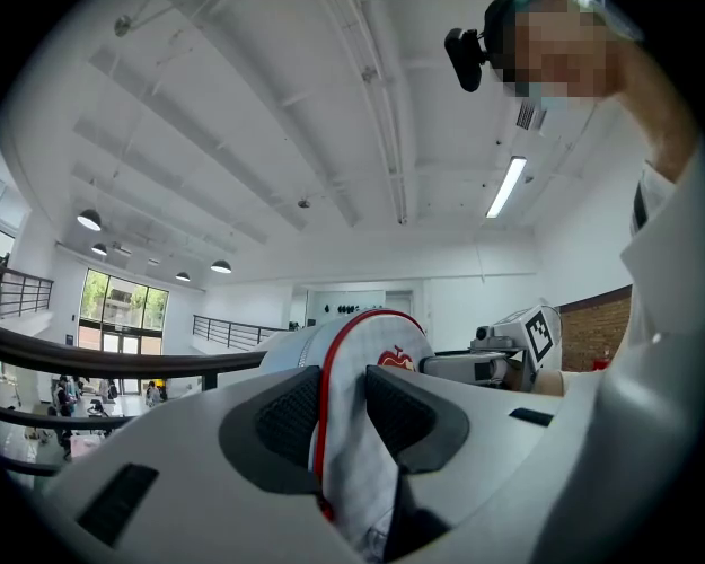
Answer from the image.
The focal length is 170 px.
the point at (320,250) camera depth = 4.420 meters
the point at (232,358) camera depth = 0.685 meters
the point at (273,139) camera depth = 2.089 meters
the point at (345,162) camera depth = 2.567 meters
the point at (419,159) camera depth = 2.259 meters
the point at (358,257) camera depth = 4.055 meters
